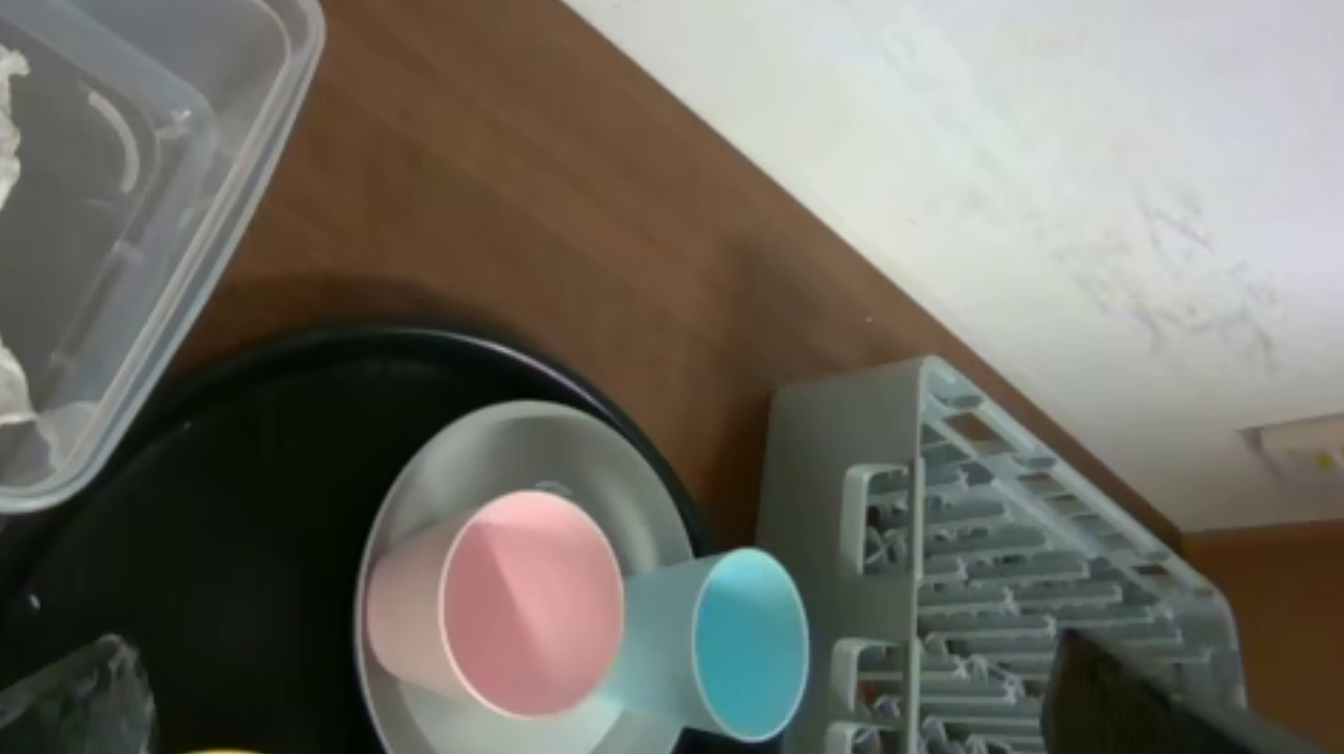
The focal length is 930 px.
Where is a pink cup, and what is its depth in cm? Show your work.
Location: (494, 610)
Edge pixels: (368, 604), (622, 604)
Span in pixels = 622 − 368 = 254 px
Actual span ≈ 9.9 cm
Distance = focal length × actual span ÷ span in pixels = 930 × 9.9 ÷ 254 = 36.2 cm
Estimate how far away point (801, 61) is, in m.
0.558
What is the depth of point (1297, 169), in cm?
55.8
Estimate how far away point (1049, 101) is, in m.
0.549
